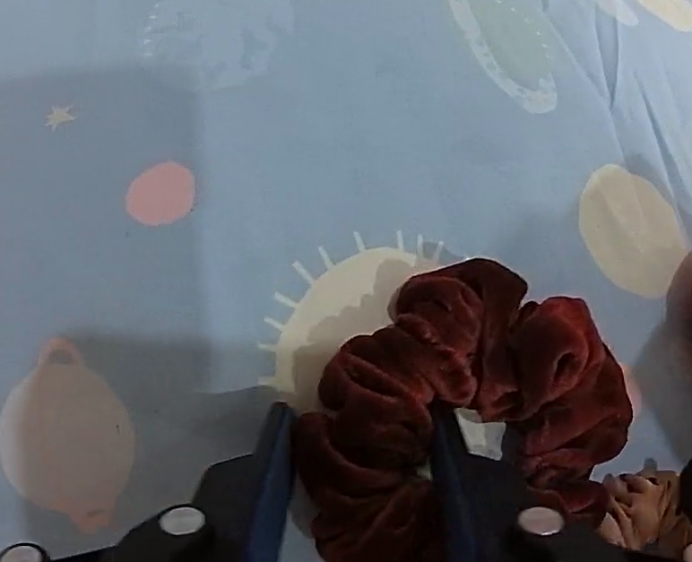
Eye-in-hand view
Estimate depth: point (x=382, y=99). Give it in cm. about 16.0 cm
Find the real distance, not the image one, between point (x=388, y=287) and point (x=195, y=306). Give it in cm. about 4.8 cm
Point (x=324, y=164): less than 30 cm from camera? yes
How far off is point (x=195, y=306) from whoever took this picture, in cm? about 13.0 cm
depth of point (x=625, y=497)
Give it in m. about 0.123 m
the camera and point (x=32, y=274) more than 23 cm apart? no
